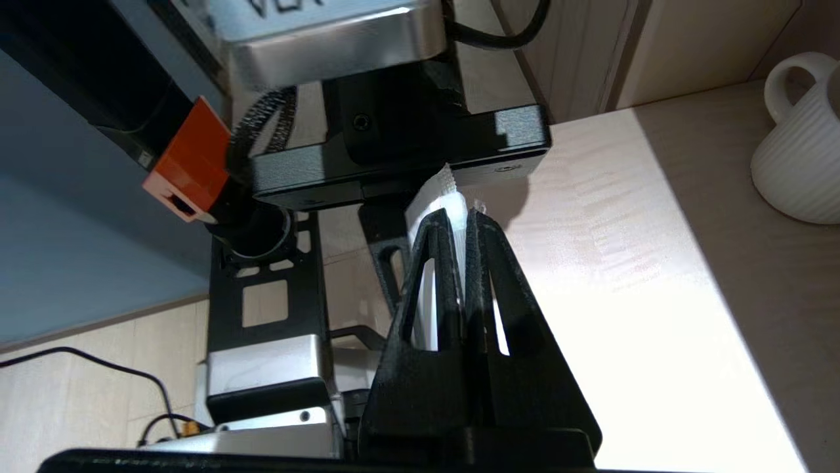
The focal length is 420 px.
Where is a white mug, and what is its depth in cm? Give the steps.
Position in the image: (795, 166)
Edges: (795, 56), (795, 217)
Size in the image = 217 - 56 = 161 px
True size: about 12.0 cm
Depth = focal length * true size / size in the image = 420 * 12.0 / 161 = 31.3 cm
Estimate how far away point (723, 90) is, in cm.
38.8
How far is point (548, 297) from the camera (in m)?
0.341
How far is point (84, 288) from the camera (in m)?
1.083
